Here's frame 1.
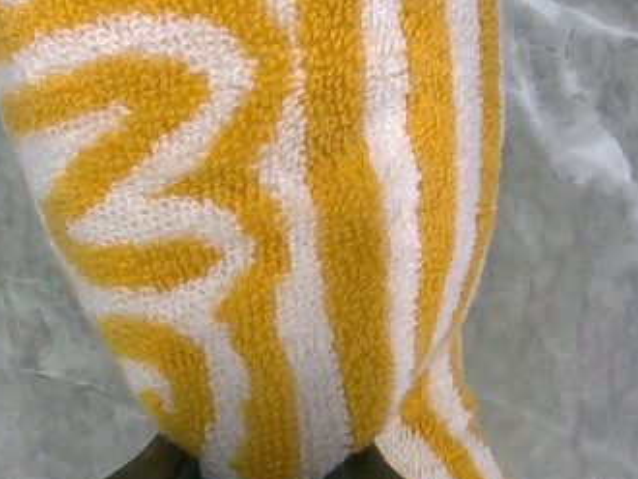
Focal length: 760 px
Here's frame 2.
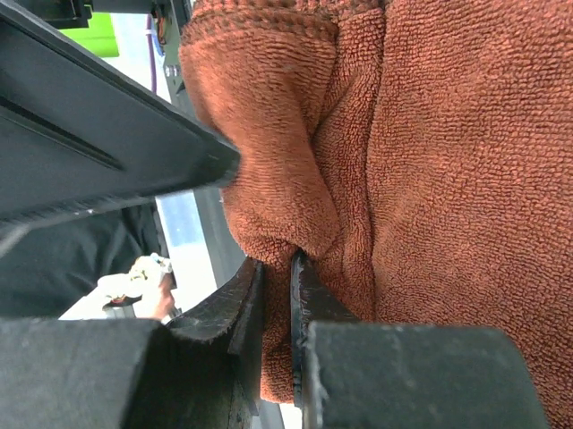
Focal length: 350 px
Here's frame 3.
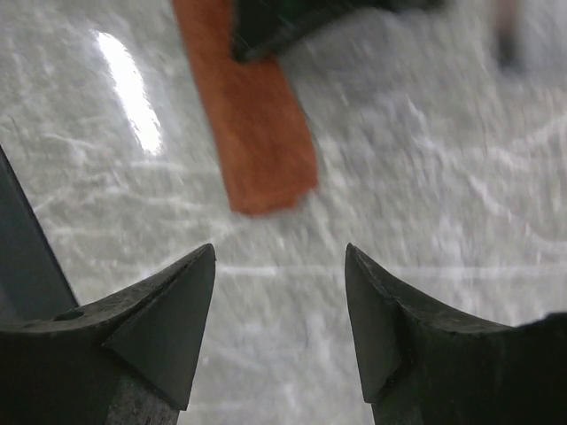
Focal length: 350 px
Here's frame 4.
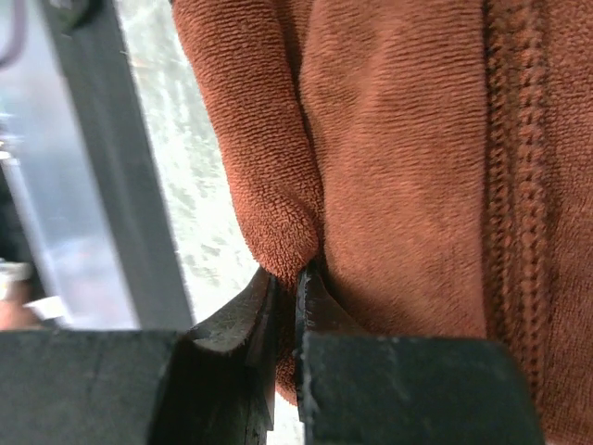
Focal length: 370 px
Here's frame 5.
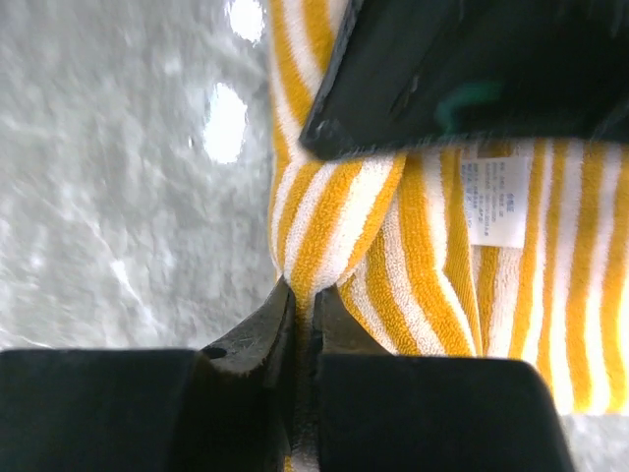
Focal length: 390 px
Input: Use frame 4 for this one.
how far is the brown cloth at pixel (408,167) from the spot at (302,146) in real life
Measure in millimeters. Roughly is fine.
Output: 35
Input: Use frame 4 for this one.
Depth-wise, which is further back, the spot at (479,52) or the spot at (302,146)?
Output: spot at (302,146)
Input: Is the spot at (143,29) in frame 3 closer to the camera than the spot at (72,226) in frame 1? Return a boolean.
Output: false
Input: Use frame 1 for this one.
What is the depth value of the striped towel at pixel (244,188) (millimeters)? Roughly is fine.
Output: 100
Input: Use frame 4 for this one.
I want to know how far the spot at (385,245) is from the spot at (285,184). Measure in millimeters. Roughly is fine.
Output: 36
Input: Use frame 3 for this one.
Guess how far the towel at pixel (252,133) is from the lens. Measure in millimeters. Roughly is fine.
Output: 220
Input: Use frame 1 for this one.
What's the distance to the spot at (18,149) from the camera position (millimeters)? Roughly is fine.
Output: 108
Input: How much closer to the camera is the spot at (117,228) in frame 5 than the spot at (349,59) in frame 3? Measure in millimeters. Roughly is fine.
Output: 90
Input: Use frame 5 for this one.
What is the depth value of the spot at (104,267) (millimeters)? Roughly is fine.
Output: 182
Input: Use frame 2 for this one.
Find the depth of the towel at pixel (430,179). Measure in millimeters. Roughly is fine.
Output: 102
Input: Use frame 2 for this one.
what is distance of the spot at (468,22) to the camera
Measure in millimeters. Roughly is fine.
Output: 83
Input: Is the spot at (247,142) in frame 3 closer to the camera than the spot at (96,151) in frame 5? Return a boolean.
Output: false
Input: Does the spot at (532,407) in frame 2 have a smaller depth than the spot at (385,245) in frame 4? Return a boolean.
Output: true
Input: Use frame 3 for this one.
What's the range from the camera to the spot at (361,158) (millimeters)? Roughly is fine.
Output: 284
